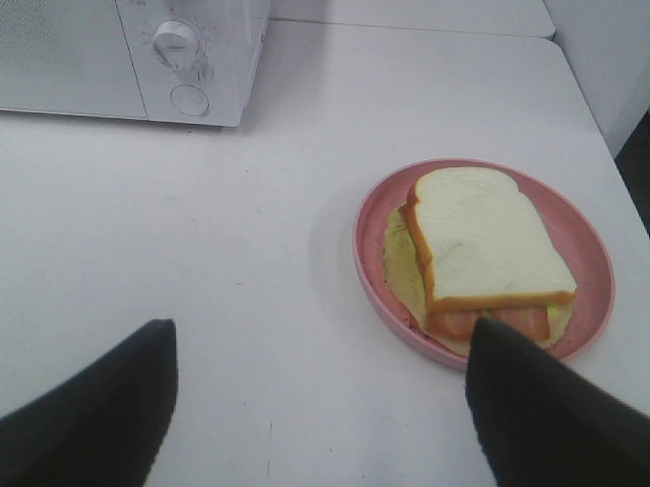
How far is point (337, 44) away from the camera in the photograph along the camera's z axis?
2.143 feet

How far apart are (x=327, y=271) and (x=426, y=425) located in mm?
142

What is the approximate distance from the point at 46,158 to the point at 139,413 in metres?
0.478

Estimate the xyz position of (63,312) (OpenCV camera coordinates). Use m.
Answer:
(-0.201, 0.069, 0.395)

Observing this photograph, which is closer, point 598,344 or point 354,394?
point 354,394

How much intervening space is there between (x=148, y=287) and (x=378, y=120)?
30.0 centimetres

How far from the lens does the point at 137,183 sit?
48.4cm

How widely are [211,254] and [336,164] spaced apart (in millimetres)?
158

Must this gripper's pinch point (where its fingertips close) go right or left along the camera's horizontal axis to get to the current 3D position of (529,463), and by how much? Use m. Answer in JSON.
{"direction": "right", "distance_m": 0.037}

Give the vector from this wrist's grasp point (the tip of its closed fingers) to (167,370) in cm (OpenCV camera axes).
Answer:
(-3.4, 0.0, -1.1)

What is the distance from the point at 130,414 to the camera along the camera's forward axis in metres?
0.092

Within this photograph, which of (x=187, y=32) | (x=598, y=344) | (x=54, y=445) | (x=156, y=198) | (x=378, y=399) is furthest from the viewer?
(x=156, y=198)

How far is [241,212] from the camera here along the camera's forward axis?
0.466 m

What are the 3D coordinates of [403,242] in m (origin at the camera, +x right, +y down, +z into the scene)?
(0.065, 0.016, 0.416)

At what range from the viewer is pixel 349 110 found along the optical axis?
1.865 ft

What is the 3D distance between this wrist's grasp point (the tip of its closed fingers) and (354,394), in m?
0.258

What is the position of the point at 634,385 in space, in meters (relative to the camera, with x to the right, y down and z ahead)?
(0.228, 0.119, 0.378)

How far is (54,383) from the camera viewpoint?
1.180ft

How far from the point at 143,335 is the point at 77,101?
0.473 metres

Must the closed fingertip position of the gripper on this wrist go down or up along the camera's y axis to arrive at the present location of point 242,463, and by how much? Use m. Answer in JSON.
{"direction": "down", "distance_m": 0.123}

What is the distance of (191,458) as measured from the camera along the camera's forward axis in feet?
1.089

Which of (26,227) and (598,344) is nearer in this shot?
(598,344)

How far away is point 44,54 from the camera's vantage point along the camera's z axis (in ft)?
1.527

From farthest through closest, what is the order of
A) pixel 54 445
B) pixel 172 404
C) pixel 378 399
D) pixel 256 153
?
pixel 256 153 → pixel 378 399 → pixel 172 404 → pixel 54 445

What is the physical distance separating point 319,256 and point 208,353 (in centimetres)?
12.2

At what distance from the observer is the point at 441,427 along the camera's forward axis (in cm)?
35.0

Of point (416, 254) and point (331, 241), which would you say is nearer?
point (416, 254)
